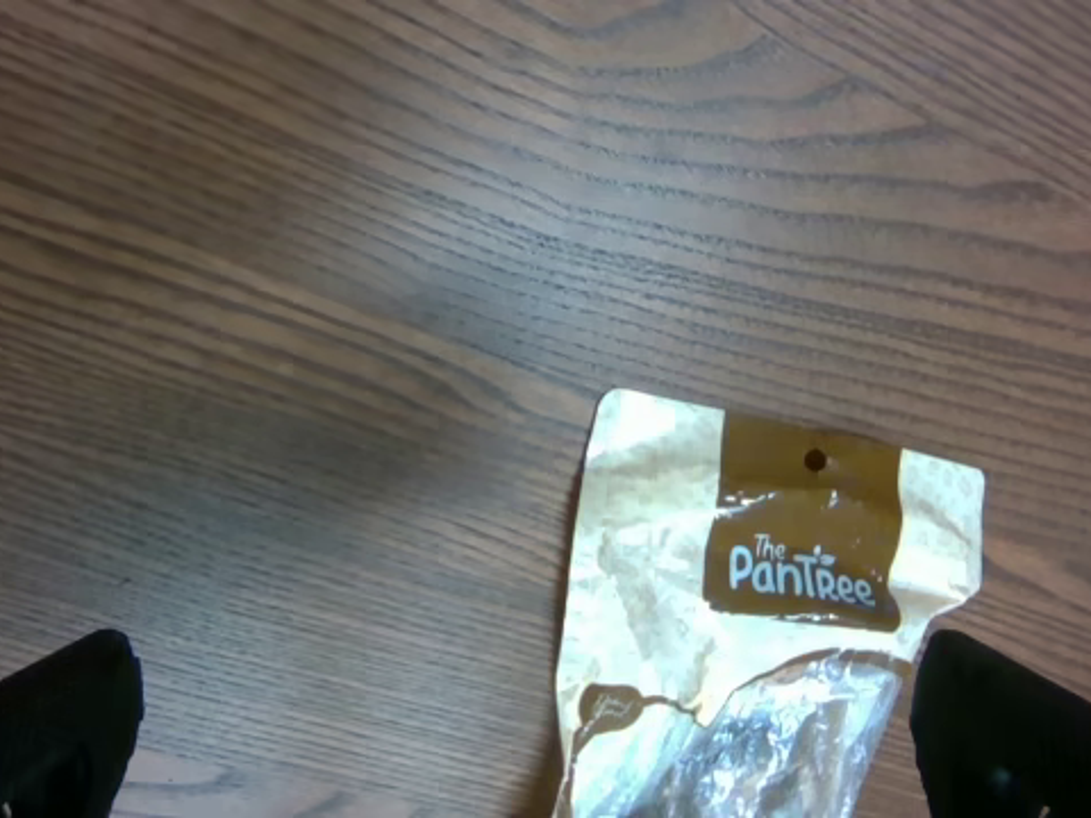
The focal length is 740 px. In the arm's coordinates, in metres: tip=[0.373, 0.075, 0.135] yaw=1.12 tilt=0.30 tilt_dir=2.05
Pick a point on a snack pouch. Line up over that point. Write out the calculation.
Snack pouch: pixel (776, 537)
Where the gripper would land: (426, 422)
Gap right in the picture: about 0.120 m
Gap up in the picture: about -0.043 m
Picture right, in the arm's axes = (cos(yaw), sin(yaw)) = (cos(1.12), sin(1.12)) = (0.436, 0.900)
Picture up, in the arm's axes = (-sin(yaw), cos(yaw)) = (-0.900, 0.436)
Move = gap right * picture right + gap up * picture up = 0.120 * (0.436, 0.900) + (-0.043) * (-0.900, 0.436) = (0.091, 0.089) m
New position = tip + move = (0.373, 0.075) + (0.091, 0.089) = (0.464, 0.164) m
Distance to move = sqrt(0.091^2 + 0.089^2) = 0.127 m
Lined up to begin with (within 0.02 m)? 0.127 >= 0.02, so no
